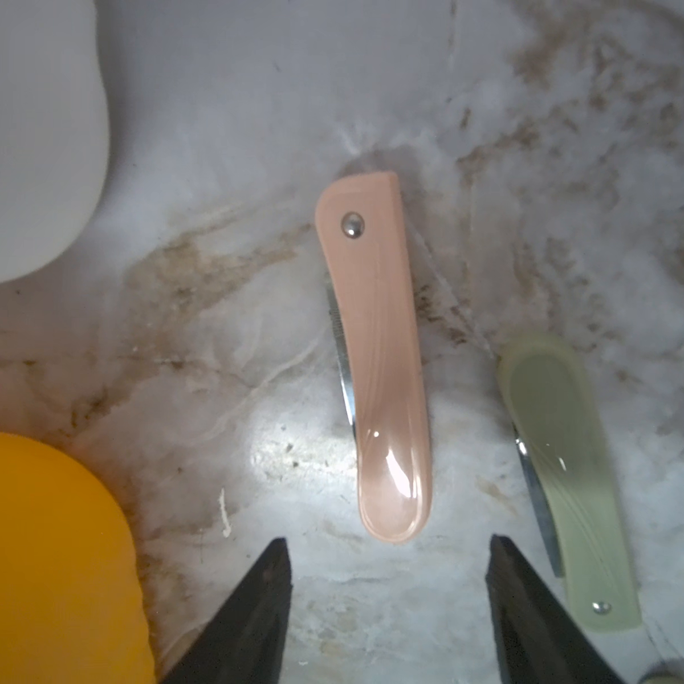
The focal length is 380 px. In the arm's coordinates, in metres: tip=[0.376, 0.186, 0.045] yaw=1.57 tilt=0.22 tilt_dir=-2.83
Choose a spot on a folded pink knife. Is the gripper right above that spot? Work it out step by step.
Folded pink knife: at (377, 367)
Spot straight below the gripper: (399, 501)
Offset right in the picture: about -0.007 m
Offset up in the picture: about 0.039 m
Picture right, in the arm's axes = (cos(yaw), sin(yaw)) = (cos(1.57), sin(1.57)) = (0.001, 1.000)
Picture up, in the arm's axes = (-sin(yaw), cos(yaw)) = (-1.000, 0.001)
Move = offset right * picture right + offset up * picture up = -0.007 * (0.001, 1.000) + 0.039 * (-1.000, 0.001) = (-0.039, -0.007) m
New position = tip + move = (0.376, 0.186) + (-0.039, -0.007) = (0.337, 0.179) m
Distance to move = sqrt((-0.039)^2 + (-0.007)^2) = 0.040 m
Lined up (within 0.02 m)? 0.040 >= 0.02, so no
